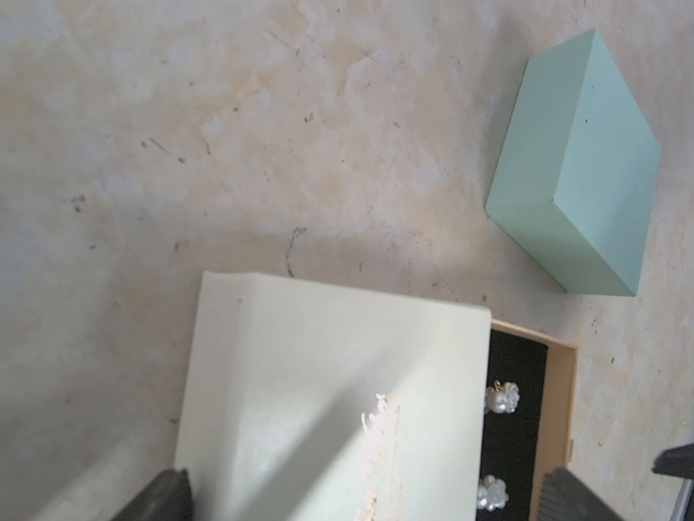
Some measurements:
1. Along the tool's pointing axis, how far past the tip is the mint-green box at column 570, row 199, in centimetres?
About 10.7 cm along the axis.
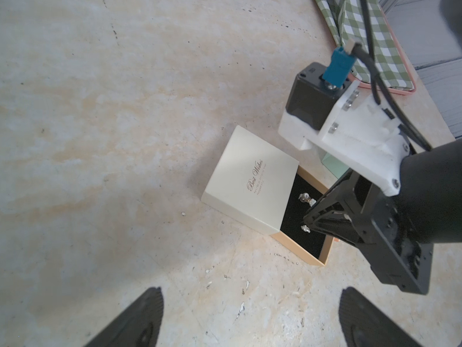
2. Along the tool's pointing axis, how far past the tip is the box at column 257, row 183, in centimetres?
About 13.2 cm along the axis.
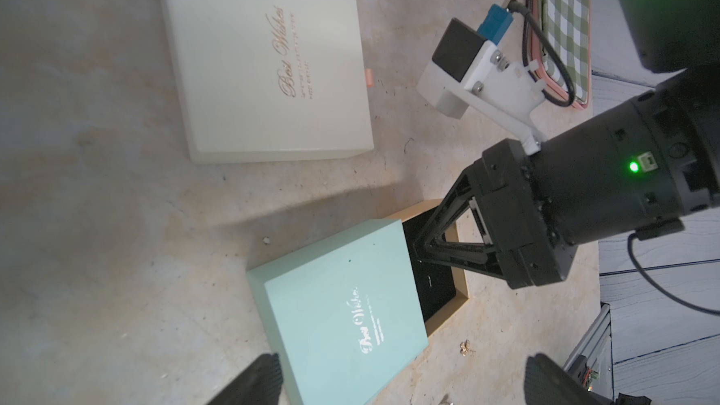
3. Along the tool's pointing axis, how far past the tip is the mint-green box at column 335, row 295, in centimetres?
About 5.2 cm along the axis.
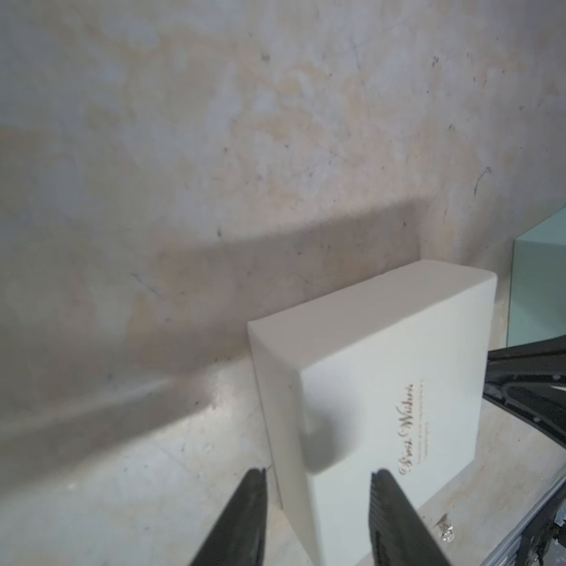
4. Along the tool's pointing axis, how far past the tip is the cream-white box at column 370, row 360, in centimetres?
About 1.8 cm along the axis.
